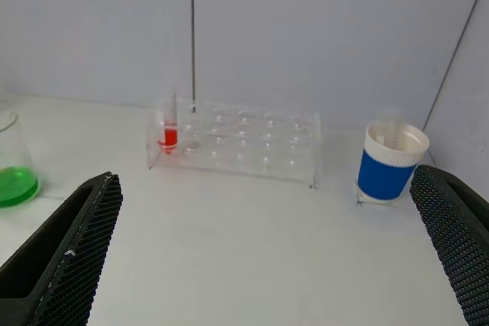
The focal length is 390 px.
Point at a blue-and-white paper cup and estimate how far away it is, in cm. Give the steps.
Pixel: (395, 149)
Edges: (385, 203), (400, 122)
Size in the image = √((400 - 385)² + (203 - 122)²) = 82 px
Real size ≈ 10.6 cm
Distance = focal length · real size / size in the image = 390 · 10.6 / 82 = 50.4 cm
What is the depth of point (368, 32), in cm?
56.6
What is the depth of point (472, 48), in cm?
52.4
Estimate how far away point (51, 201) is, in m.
0.480
